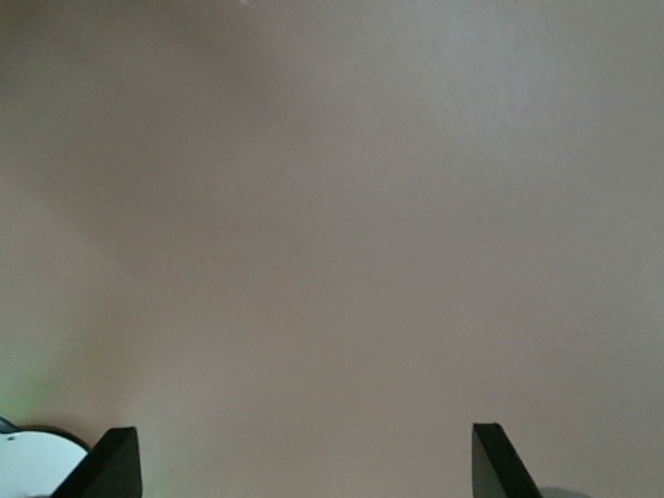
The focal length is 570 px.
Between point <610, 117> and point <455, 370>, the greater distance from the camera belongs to point <455, 370>.
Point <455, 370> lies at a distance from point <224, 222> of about 315 millimeters.
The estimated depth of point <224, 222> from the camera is 571 millimeters.
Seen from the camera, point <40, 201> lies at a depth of 560 millimeters.
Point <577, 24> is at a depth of 484 millimeters.
